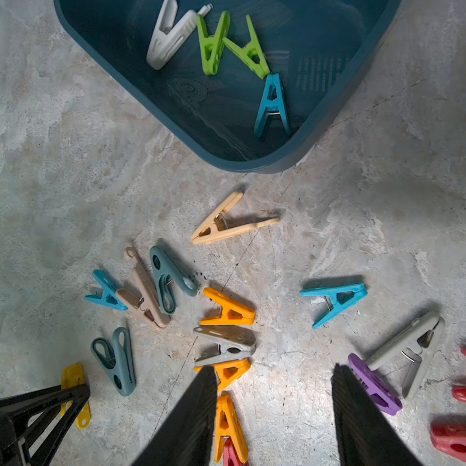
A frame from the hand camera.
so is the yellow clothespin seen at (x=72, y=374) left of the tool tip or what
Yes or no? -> Yes
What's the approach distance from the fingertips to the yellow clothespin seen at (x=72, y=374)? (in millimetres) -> About 113 millimetres
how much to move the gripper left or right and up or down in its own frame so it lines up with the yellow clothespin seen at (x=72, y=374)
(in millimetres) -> 196 millimetres left and 151 millimetres down
